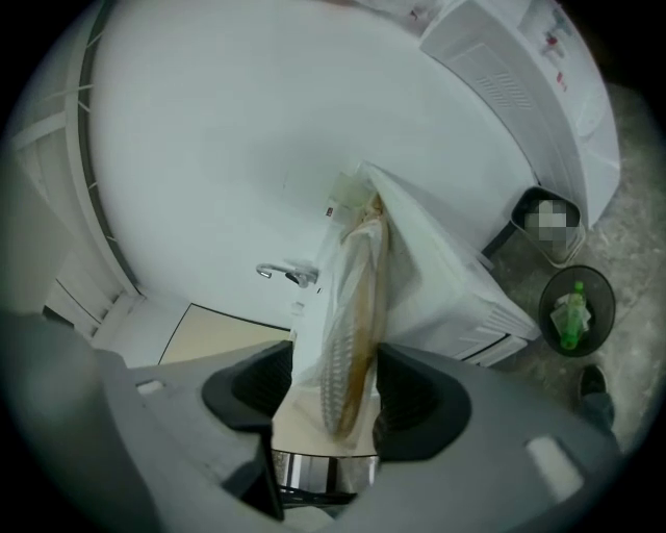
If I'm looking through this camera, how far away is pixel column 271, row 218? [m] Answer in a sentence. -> Pixel column 271, row 218 sits 0.578m from the camera.
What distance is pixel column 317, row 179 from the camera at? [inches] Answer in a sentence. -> In this image, the depth of pixel column 317, row 179 is roughly 18.7in.
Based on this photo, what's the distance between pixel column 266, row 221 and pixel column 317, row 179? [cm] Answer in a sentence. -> The Euclidean distance from pixel column 266, row 221 to pixel column 317, row 179 measures 26.6cm.
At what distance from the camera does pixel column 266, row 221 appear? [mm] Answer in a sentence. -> Pixel column 266, row 221 sits 588mm from the camera.
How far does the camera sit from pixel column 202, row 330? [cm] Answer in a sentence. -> The distance between the lens and pixel column 202, row 330 is 103.4cm.
